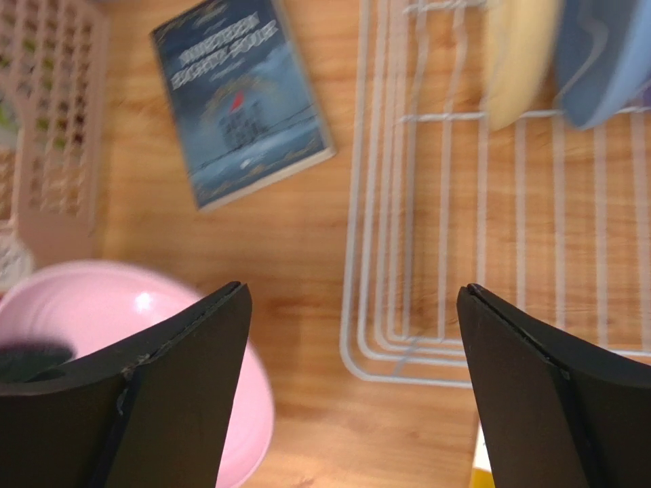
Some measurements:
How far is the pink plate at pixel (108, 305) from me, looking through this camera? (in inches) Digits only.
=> 12.2
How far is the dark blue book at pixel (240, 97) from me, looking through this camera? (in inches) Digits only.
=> 17.1
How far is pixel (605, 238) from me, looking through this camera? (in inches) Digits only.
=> 13.4
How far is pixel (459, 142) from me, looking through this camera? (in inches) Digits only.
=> 15.1
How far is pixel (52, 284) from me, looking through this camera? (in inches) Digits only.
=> 11.5
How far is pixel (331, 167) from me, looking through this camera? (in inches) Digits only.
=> 16.4
